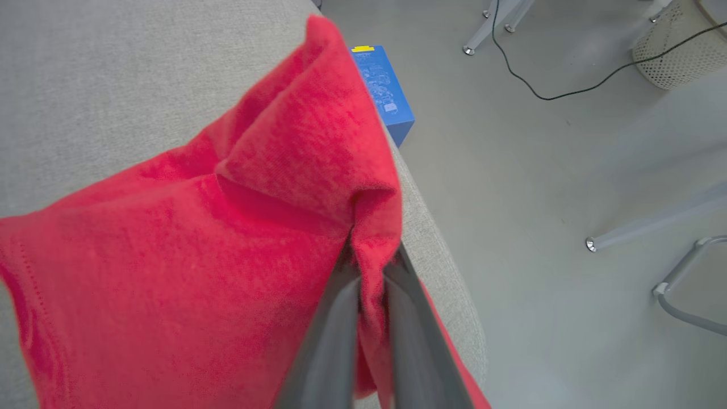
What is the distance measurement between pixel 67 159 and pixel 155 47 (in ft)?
0.380

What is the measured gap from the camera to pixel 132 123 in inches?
7.84

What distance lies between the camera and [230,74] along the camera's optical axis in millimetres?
239

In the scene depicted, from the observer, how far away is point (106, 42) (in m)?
0.218

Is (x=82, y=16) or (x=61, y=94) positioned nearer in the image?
(x=61, y=94)

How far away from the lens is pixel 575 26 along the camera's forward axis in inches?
45.09

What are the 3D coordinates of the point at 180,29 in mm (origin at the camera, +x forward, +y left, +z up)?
(243, 163, 156)

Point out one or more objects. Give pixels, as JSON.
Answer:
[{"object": "blue box", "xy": [381, 84]}, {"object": "black cable", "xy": [545, 99]}]

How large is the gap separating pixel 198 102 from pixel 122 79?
5.9 centimetres

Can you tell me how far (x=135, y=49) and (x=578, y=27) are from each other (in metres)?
1.573

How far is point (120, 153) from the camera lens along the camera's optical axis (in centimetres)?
19.0

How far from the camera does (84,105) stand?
0.194 meters

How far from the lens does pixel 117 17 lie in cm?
23.0

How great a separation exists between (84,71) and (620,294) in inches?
48.73

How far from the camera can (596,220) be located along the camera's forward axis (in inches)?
35.15

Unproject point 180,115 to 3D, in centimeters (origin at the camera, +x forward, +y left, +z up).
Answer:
(21.3, 14.1, 6.8)
